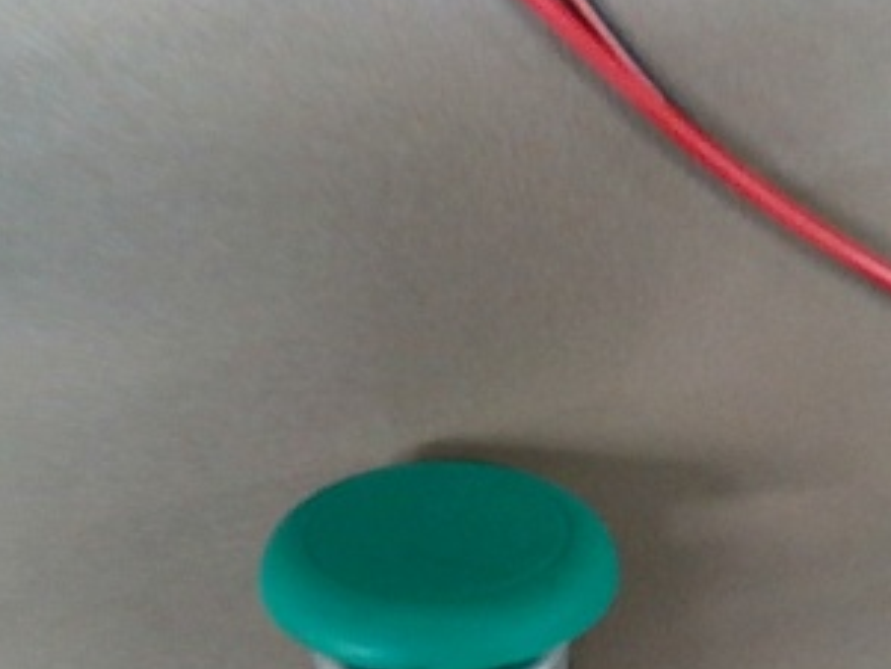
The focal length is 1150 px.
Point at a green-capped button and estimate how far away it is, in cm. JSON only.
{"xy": [415, 566], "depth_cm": 12.4}
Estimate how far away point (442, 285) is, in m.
0.134
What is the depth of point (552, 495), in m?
0.134
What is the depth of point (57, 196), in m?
0.135
